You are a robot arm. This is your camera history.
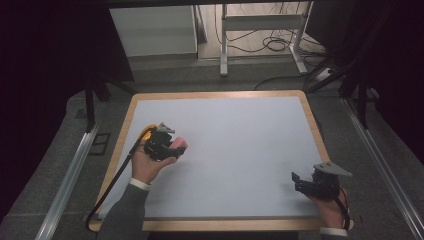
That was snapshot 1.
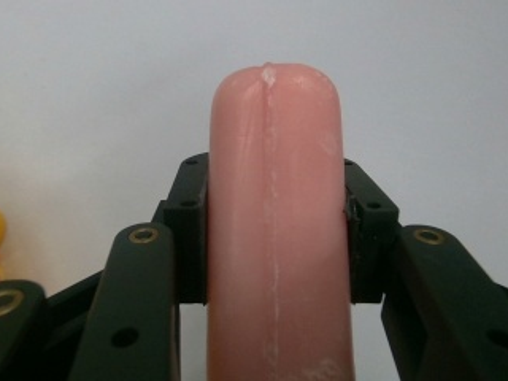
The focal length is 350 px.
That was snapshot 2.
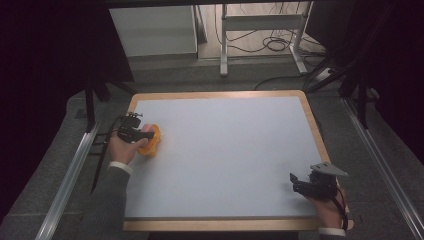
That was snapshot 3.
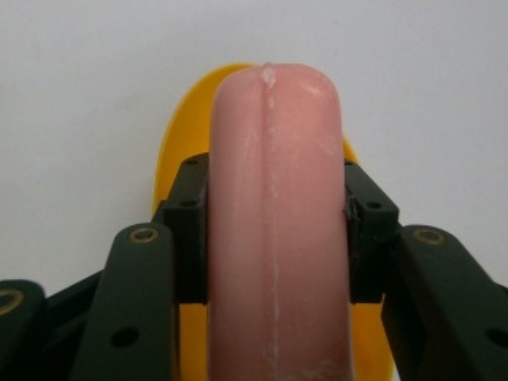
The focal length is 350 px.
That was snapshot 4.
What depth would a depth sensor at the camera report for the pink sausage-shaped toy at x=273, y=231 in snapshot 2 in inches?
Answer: 2.9
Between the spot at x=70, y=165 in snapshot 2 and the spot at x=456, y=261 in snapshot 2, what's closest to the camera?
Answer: spot at x=456, y=261 in snapshot 2
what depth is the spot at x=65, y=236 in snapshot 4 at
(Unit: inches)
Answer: 5.9
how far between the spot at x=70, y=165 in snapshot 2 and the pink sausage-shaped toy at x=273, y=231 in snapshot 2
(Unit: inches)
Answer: 6.5
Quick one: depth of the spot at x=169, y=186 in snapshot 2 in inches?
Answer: 7.7
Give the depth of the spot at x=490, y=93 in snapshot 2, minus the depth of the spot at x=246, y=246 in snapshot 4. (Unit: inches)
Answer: 6.8
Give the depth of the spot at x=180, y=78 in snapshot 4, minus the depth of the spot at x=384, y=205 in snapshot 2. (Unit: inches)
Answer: 4.0
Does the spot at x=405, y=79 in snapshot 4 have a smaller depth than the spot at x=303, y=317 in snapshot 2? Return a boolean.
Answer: false
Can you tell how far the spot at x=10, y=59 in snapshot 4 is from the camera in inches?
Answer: 6.7
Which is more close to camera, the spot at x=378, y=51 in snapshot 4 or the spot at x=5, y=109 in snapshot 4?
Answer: spot at x=5, y=109 in snapshot 4
